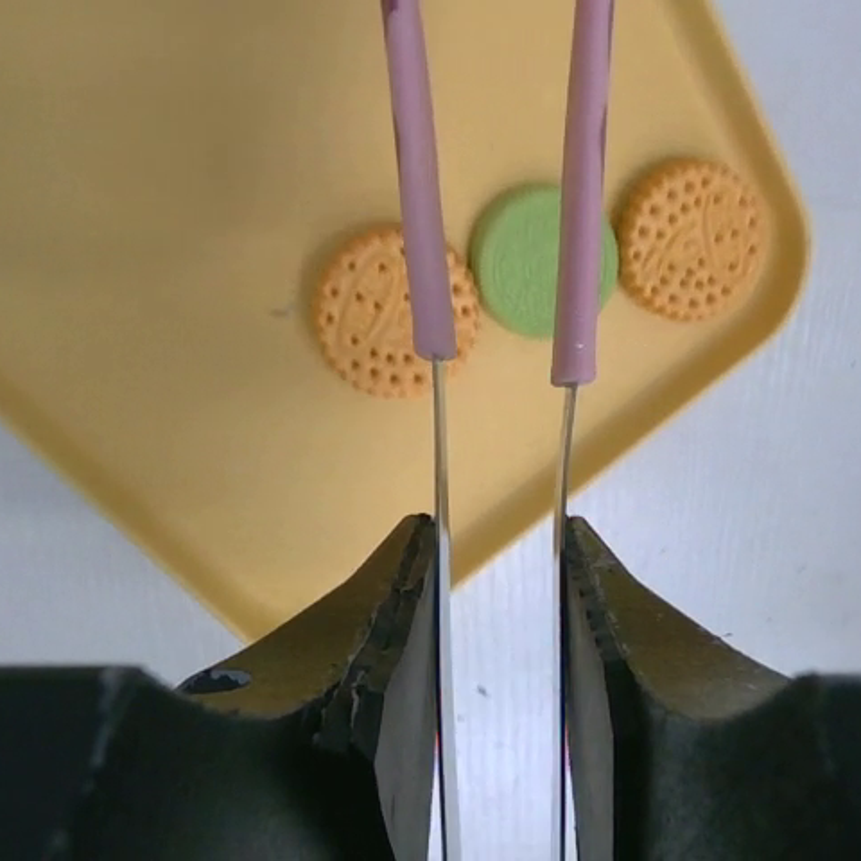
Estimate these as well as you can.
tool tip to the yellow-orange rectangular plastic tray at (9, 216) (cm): 15.5
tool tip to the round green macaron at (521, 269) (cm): 10.7
